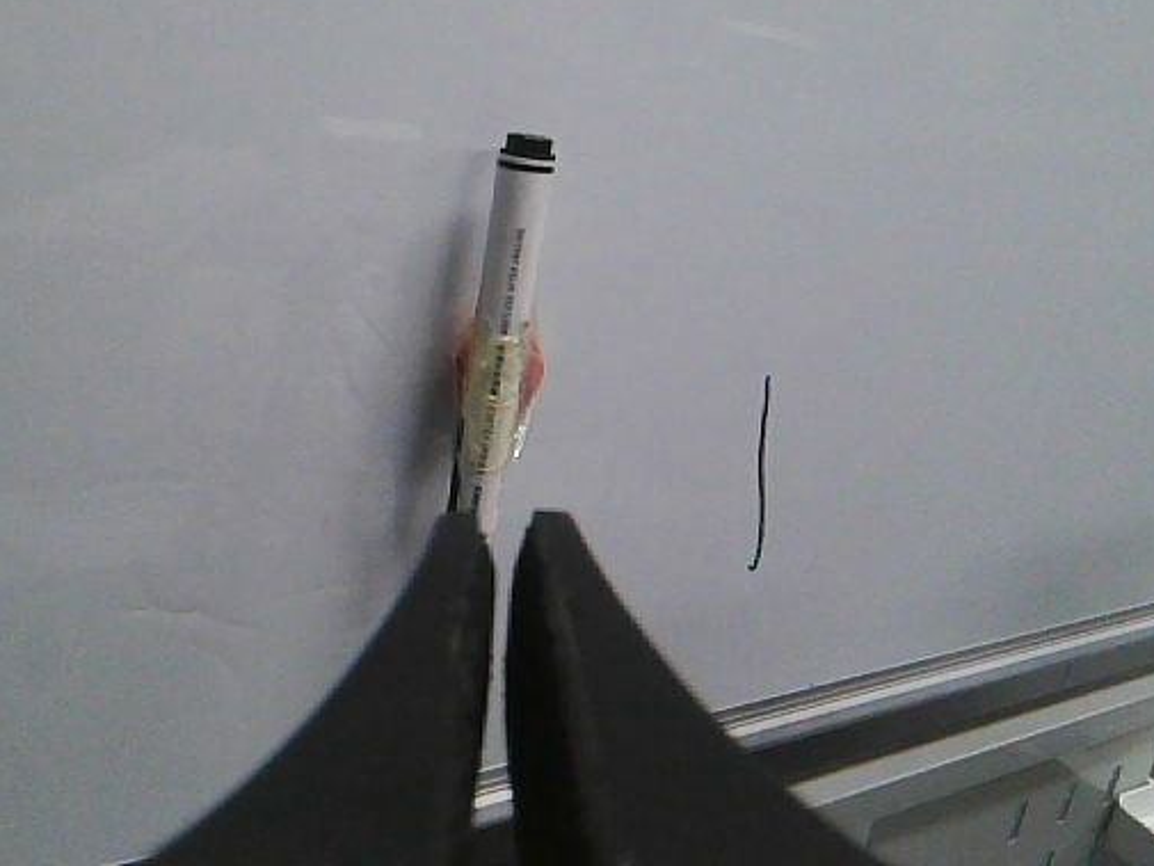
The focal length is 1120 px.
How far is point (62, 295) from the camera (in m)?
0.26
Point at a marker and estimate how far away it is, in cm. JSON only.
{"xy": [490, 437], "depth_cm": 30.5}
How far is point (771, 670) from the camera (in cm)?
42.9
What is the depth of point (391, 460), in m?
0.32
